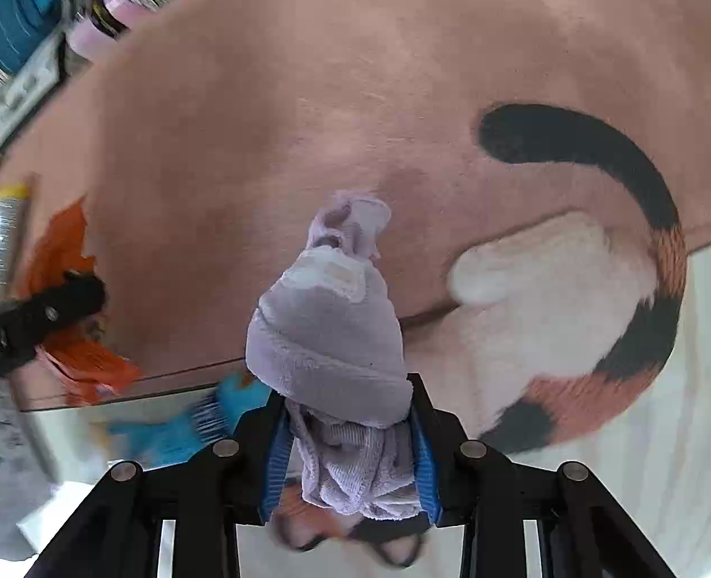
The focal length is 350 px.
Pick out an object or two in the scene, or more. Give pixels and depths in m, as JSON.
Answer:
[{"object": "purple sock", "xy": [331, 345], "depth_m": 0.097}]

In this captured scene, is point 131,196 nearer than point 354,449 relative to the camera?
No

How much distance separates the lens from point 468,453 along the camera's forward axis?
7.2 cm

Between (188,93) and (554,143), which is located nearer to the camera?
(554,143)

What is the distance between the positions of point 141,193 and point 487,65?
18.8 cm

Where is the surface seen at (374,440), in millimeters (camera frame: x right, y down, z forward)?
(5, 43, 93)

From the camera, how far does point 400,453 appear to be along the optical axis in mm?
94

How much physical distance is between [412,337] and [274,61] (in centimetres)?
14.7

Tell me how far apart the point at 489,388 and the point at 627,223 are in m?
0.103

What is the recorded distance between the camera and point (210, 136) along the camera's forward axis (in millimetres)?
151

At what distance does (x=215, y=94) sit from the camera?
148 mm

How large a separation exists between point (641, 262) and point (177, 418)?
0.261 meters

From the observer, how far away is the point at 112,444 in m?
0.192

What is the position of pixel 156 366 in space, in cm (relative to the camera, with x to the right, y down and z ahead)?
(-11.3, 4.4, 17.3)

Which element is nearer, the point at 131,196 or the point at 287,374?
the point at 287,374

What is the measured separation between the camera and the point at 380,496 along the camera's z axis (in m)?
0.096

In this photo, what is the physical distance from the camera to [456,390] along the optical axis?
146mm

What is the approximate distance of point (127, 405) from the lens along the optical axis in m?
0.182
